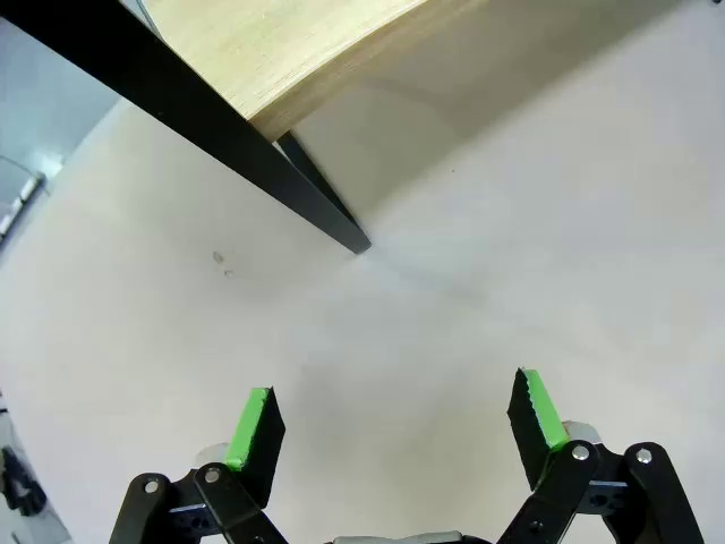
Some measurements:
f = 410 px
### Guess how far point (690, 363) is from the lens. Use mm. Return JSON.
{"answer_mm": 203}

### Tell me the distance from the camera to point (510, 442). Use mm. Return JSON.
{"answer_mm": 220}

### what's the gap in depth from point (648, 285) to point (16, 387)
Use mm. Return JSON.
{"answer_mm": 76}

### Camera distance of point (387, 201) in mm? Return JSON.
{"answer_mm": 245}

### Work out how far point (472, 518) is from the camera's viewpoint. Use mm. Return JSON.
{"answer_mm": 219}

### Camera distance of point (619, 221) in mm? Return JSON.
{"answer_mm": 220}

